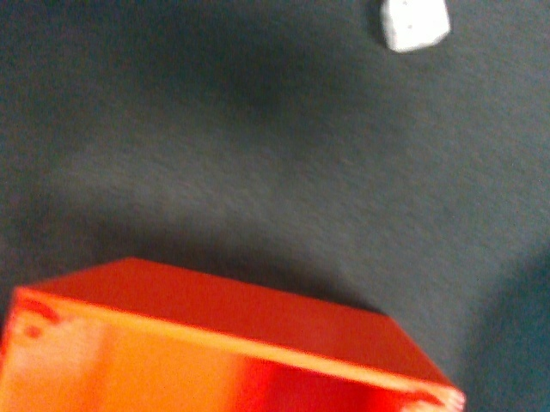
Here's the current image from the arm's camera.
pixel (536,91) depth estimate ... 19 centimeters
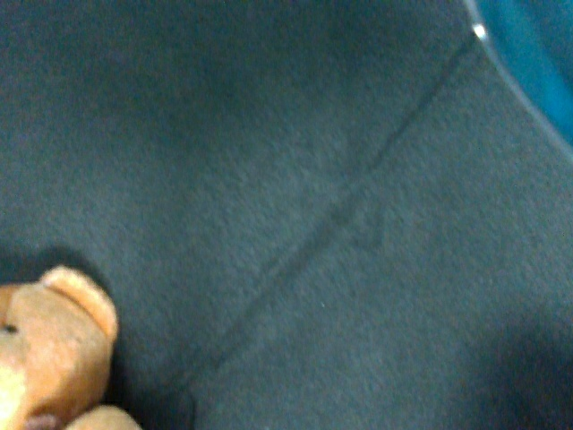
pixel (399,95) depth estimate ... 17 centimeters
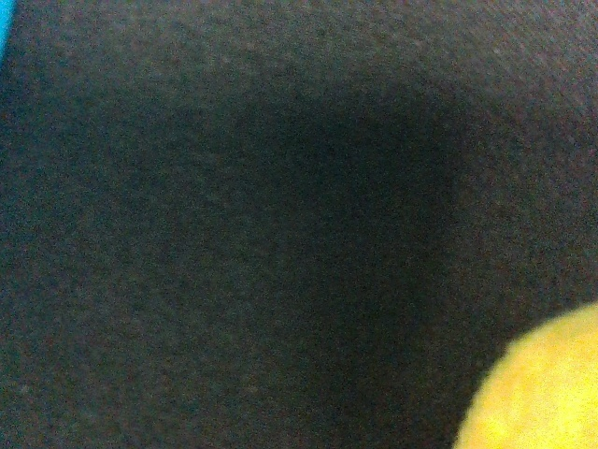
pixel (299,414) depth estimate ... 7 centimeters
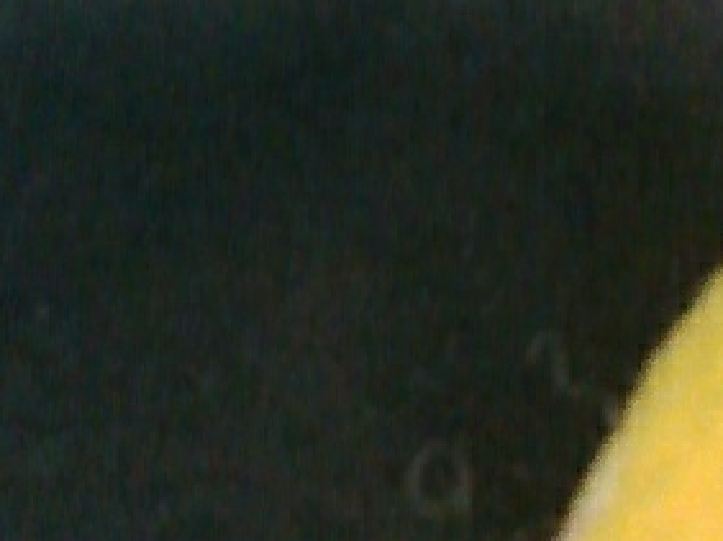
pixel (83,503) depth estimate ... 10 centimeters
